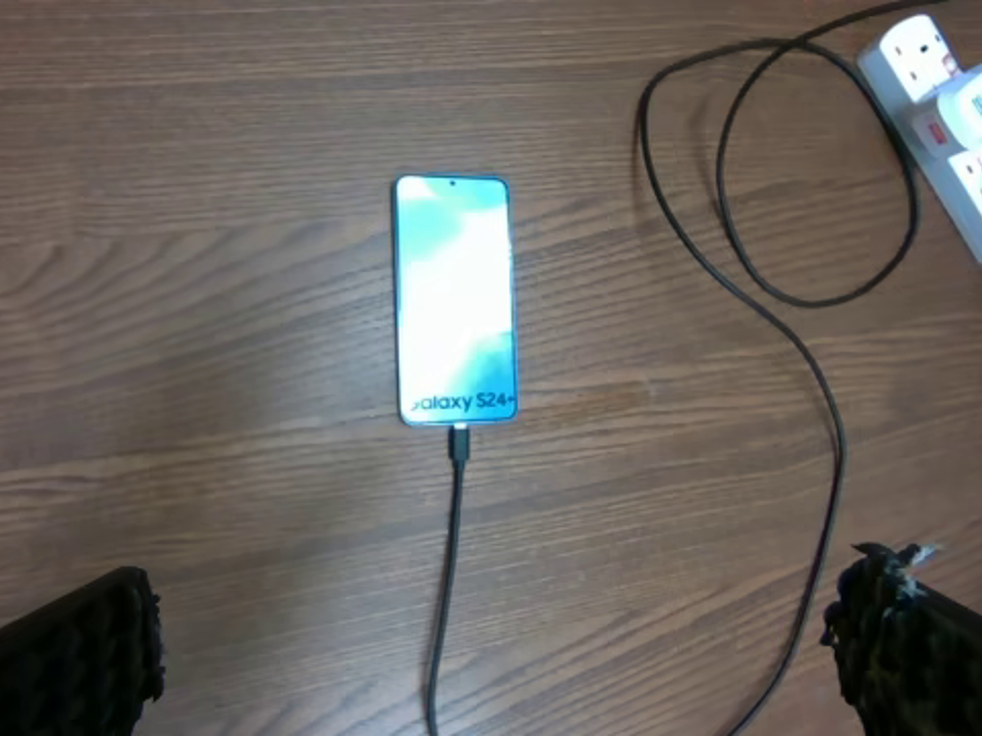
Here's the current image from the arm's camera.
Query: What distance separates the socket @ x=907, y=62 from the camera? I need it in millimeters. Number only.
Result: 501
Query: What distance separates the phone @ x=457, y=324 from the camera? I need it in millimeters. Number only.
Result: 422
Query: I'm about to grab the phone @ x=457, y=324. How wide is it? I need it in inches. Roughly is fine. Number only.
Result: 3
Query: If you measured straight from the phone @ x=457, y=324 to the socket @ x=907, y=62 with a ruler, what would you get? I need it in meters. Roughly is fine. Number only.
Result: 0.41
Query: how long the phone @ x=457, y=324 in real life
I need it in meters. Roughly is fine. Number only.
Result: 0.16
